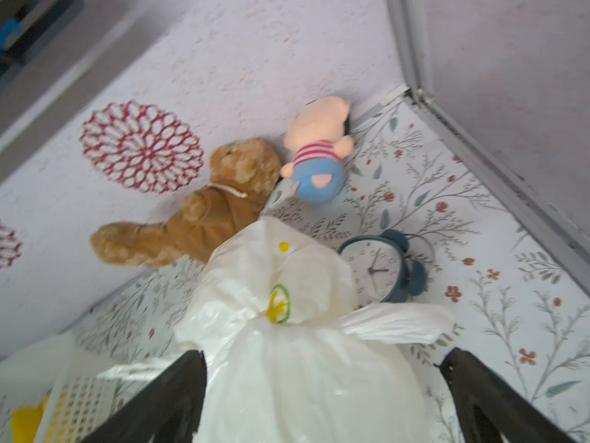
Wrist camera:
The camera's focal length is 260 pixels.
### Camera view: the teal alarm clock at x=382, y=270 left or right of the gripper?
right

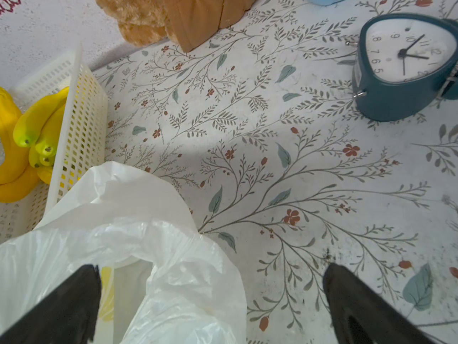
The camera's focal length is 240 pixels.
### Camera view: the teal alarm clock at x=407, y=56 left or right of the gripper?
right

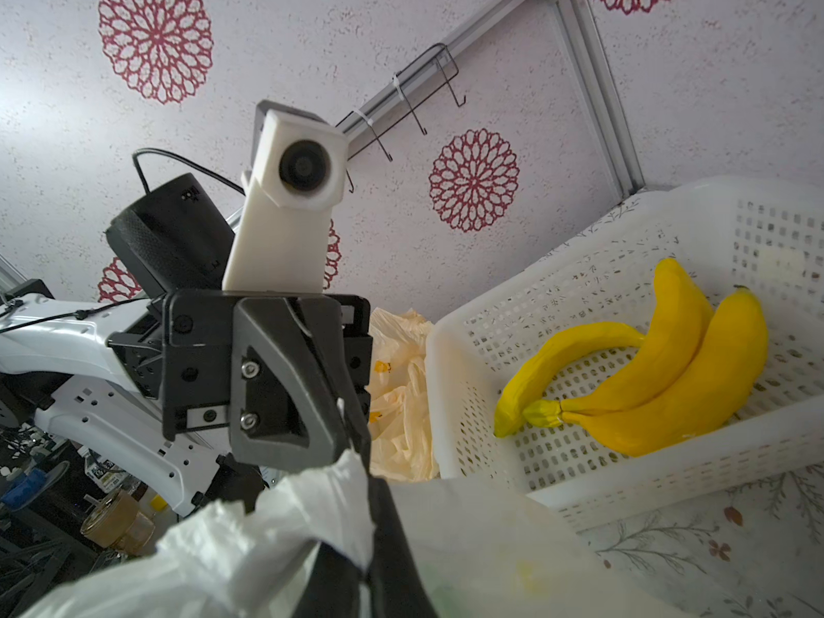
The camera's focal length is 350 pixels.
### Camera view: the white basket at x=623, y=482 left or right of the gripper?
right

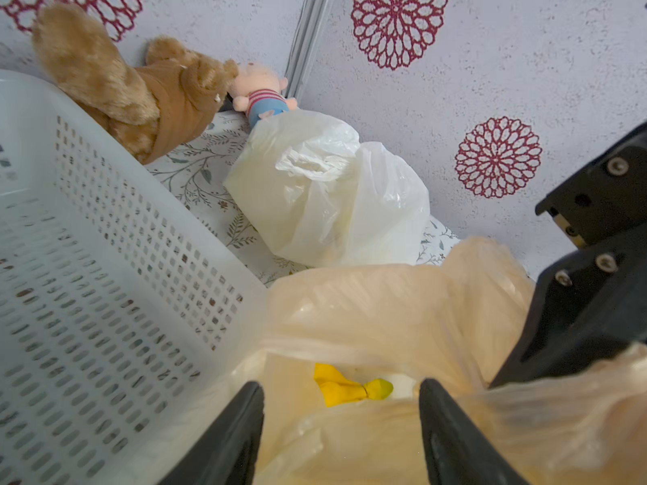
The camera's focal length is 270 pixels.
### Camera view: the white plastic bag at x=328, y=188 left or right of the gripper?
left

